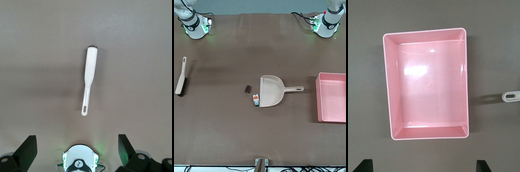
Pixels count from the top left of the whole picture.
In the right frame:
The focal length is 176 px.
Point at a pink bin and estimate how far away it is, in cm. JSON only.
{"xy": [427, 84], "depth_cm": 61.6}
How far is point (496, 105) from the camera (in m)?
0.617
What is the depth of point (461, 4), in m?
0.577
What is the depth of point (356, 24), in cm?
60.0
